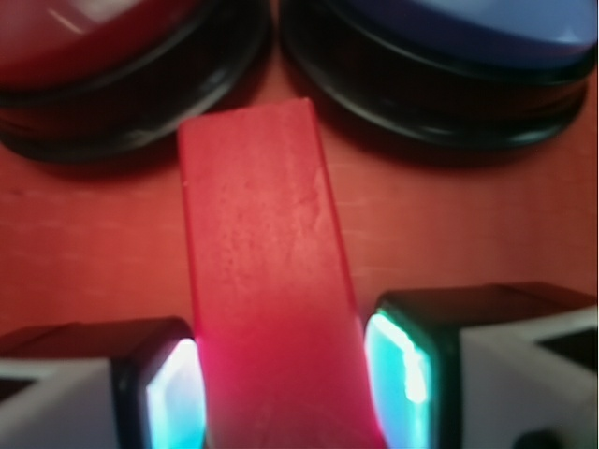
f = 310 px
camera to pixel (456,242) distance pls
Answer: About 8 centimeters from the camera.
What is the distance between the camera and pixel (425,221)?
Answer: Somewhere near 8 centimeters.
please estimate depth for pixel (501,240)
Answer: 8 centimeters or so.
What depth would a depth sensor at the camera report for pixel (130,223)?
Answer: Somewhere near 8 centimeters.
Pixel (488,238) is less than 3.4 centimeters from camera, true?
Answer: no
